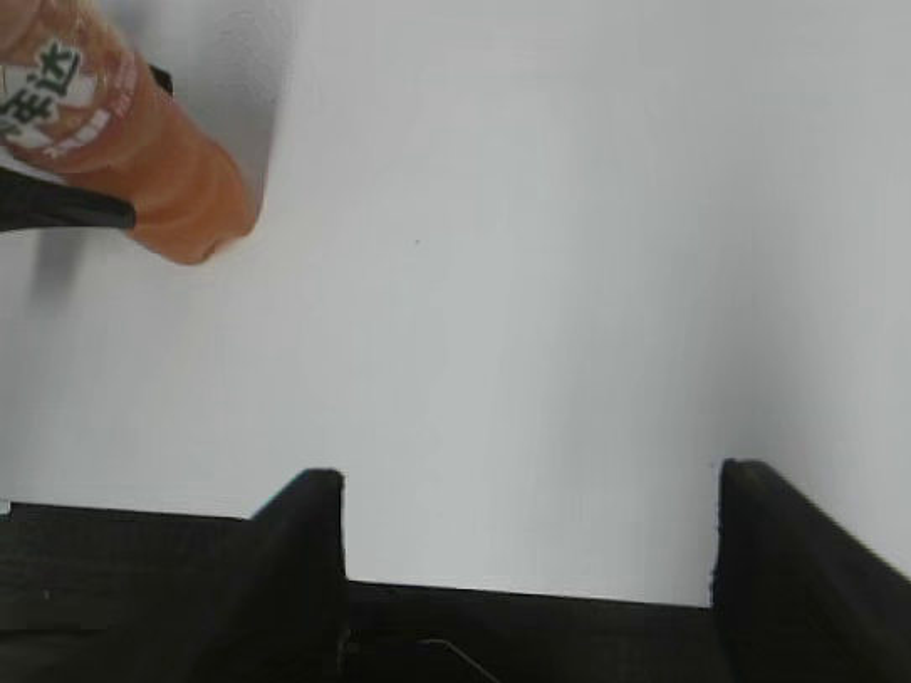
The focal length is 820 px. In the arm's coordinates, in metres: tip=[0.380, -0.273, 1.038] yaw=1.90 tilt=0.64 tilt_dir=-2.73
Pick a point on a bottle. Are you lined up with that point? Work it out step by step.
Bottle: at (88, 118)
Where the gripper would land if it went straight down: (558, 532)
Error right in the image ≈ -0.161 m
Error up in the image ≈ 0.146 m
Image right, in the arm's axes = (cos(yaw), sin(yaw)) = (cos(1.90), sin(1.90)) = (-0.323, 0.946)
Image up, in the arm's axes = (-sin(yaw), cos(yaw)) = (-0.946, -0.323)
Move = error right × image right + error up × image up = -0.161 × (-0.323, 0.946) + 0.146 × (-0.946, -0.323) = (-0.086, -0.199) m
New position = tip + move = (0.380, -0.273) + (-0.086, -0.199) = (0.294, -0.472) m
Length of the move = √((-0.086)² + (-0.199)²) = 0.217 m
Lined up (within 0.02 m)? 0.217 ≥ 0.02, so no
